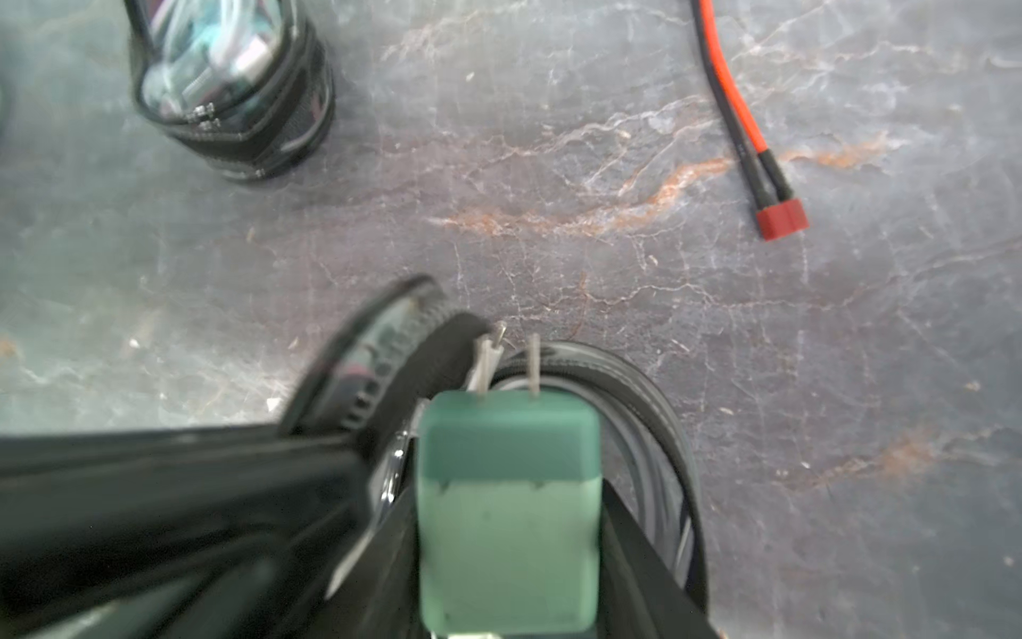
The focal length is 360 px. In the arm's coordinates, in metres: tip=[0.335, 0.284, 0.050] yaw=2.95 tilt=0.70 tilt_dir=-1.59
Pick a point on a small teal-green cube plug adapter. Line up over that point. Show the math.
Small teal-green cube plug adapter: at (508, 554)
Going straight down, the gripper lands at: (504, 513)
Gap right in the picture: about 0.004 m
Gap up in the picture: about -0.001 m
Picture right, in the arm's axes = (cos(yaw), sin(yaw)) = (cos(2.95), sin(2.95)) = (-0.982, 0.190)
Picture up, in the arm's axes = (-sin(yaw), cos(yaw)) = (-0.190, -0.982)
Move = gap right * picture right + gap up * picture up = 0.004 * (-0.982, 0.190) + (-0.001) * (-0.190, -0.982) = (-0.004, 0.002) m
Target = tip + move = (0.335, 0.284) + (-0.004, 0.002) = (0.331, 0.286) m
Distance to move = sqrt((-0.004)^2 + 0.002^2) = 0.004 m
Lined up before the move (within 0.02 m)? 0.004 < 0.02, so yes
